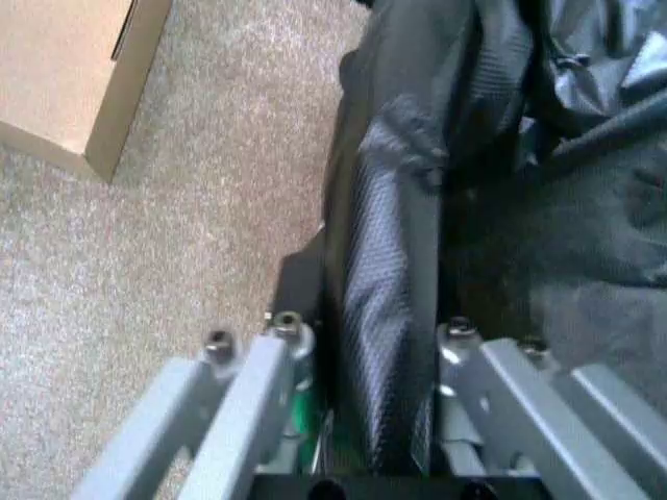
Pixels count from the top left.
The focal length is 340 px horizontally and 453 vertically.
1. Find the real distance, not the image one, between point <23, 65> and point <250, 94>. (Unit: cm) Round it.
Approx. 18cm
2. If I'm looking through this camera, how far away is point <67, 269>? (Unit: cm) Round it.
Approx. 29cm
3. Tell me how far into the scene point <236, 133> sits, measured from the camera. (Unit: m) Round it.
Approx. 0.35m
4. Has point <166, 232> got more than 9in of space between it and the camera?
Yes
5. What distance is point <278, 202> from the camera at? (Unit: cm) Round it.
Approx. 36cm
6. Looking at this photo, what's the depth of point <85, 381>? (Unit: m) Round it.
Approx. 0.29m
